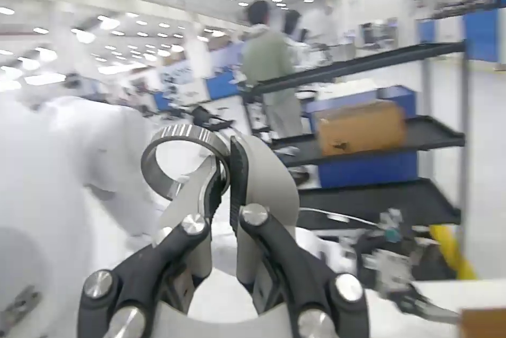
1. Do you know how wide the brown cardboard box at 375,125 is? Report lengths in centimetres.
About 18.9 centimetres.
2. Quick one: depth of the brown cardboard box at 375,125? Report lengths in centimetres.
About 97.4 centimetres.
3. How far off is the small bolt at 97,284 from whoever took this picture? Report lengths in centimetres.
About 7.0 centimetres.
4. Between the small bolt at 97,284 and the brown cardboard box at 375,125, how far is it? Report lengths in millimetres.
About 1120 millimetres.
